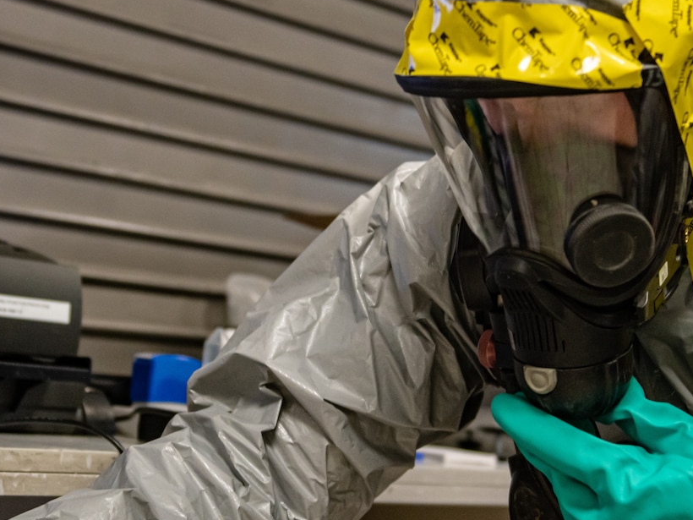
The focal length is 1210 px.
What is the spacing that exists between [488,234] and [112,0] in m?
1.28

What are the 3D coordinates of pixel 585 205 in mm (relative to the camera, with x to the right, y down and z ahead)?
(195, -44, 1001)

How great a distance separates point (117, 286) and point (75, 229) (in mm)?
132

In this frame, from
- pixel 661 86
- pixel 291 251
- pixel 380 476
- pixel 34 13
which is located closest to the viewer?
pixel 661 86

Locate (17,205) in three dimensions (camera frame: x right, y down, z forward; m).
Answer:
(-0.55, -0.09, 2.03)

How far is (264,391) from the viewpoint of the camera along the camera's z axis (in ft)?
4.03

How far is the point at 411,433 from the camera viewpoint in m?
1.27

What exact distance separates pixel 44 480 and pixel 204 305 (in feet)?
3.52

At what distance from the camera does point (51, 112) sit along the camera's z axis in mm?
2071

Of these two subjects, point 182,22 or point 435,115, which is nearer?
point 435,115

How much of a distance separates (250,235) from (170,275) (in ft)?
0.66

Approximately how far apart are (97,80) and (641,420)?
4.43 feet

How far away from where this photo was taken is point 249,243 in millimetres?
2371

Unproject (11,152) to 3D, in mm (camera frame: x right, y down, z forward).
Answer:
(-557, -178, 2015)

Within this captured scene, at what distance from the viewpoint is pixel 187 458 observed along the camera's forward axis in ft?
3.84

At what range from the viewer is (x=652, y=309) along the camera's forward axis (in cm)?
114

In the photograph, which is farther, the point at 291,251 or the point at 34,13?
the point at 291,251

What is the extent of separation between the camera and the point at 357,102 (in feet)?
8.50

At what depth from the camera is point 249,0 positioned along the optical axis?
236 cm

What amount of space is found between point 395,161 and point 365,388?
1468 mm

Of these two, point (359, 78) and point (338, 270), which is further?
point (359, 78)

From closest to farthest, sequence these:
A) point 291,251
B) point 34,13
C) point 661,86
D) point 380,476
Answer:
point 661,86
point 380,476
point 34,13
point 291,251

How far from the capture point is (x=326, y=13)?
2502 mm
